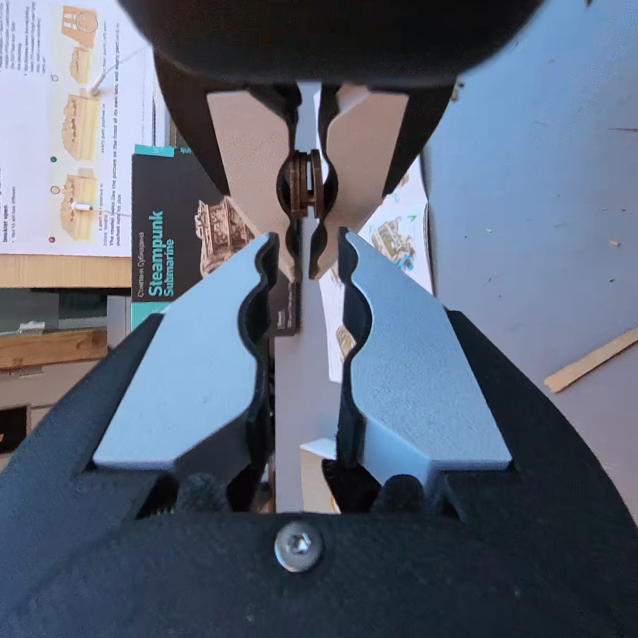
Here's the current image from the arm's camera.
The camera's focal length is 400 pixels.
Relative to the camera, is point column 135, row 318 nearer than point column 517, row 454? (yes/no) No
Are the camera and point column 472, row 416 separated by more than 20 centimeters? (yes/no) No
Not the pixel distance, the real one: how far is point column 63, row 83 from point column 135, row 318? [centimetres] A rough figure will do. Just the number. 27
